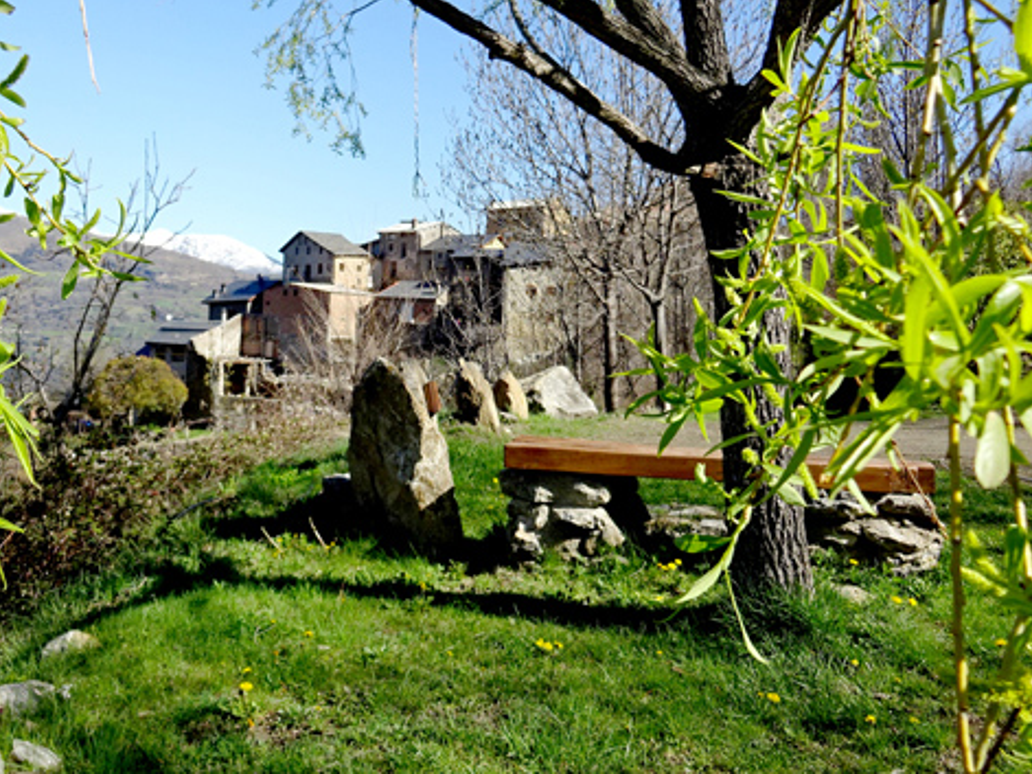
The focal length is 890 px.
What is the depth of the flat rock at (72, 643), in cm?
425.0
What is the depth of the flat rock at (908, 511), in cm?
509.8
